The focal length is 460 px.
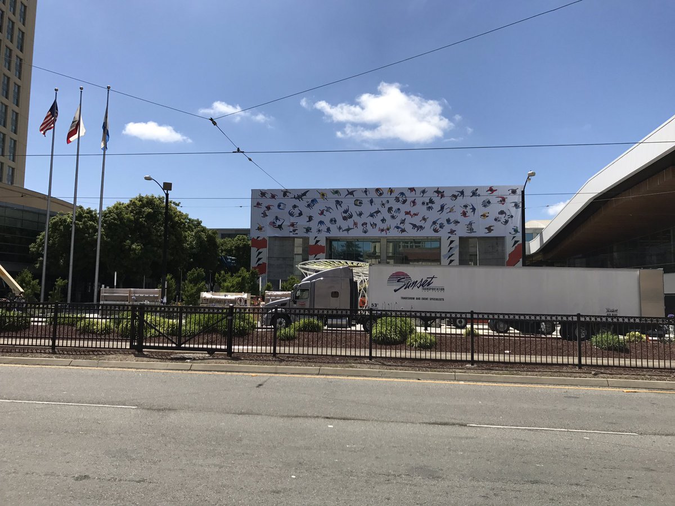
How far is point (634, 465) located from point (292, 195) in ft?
184

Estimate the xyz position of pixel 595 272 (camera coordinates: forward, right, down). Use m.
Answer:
(23.11, 13.00, 0.98)

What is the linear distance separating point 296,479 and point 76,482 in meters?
2.10

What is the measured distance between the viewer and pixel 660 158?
24516mm

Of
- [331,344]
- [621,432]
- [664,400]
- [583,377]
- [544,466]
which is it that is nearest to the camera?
[544,466]

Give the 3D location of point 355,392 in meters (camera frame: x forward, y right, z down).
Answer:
(9.01, 0.35, 2.75)

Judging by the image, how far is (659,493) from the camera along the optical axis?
443cm

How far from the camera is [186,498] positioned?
408 cm

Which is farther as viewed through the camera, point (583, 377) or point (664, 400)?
point (583, 377)

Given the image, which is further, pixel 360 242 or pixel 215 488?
pixel 360 242

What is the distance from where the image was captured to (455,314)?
1236 cm

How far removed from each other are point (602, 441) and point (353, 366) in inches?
246

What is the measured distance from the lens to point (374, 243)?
59.6 m

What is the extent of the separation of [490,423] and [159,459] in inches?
184

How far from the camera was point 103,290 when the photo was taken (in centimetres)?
3434

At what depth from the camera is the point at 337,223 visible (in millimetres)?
59125

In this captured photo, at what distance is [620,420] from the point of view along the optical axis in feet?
23.9

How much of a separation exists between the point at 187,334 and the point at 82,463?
8550mm

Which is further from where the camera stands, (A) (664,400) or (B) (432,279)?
(B) (432,279)

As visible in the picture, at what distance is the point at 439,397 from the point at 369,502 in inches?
195

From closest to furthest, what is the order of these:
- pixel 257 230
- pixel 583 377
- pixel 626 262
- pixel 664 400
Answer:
pixel 664 400
pixel 583 377
pixel 626 262
pixel 257 230

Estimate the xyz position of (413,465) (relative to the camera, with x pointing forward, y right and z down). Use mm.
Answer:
(5090, 840, 2358)

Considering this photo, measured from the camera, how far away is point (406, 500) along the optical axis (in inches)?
164
